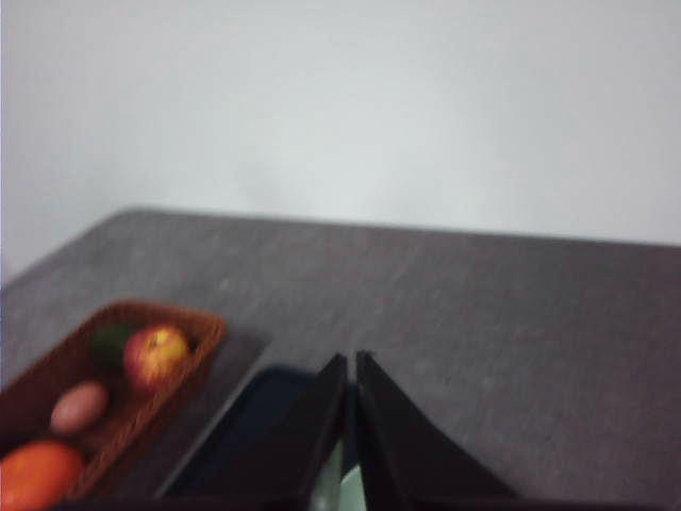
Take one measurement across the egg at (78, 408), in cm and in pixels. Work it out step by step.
True size ≈ 4.1 cm
Edge pixels: (67, 392), (89, 424)
Size in pixels = sqrt((89 - 67)^2 + (424 - 392)^2) = 39 px
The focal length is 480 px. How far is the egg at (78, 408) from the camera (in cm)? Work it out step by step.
Depth = focal length * true size / size in pixels = 480 * 4.1 / 39 = 50.5 cm
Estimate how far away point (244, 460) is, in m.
0.076
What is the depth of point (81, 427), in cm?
49.6
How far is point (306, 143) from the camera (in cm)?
75.8
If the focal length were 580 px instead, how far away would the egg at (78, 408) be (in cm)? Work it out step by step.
Depth = focal length * true size / size in pixels = 580 * 4.1 / 39 = 61.0 cm
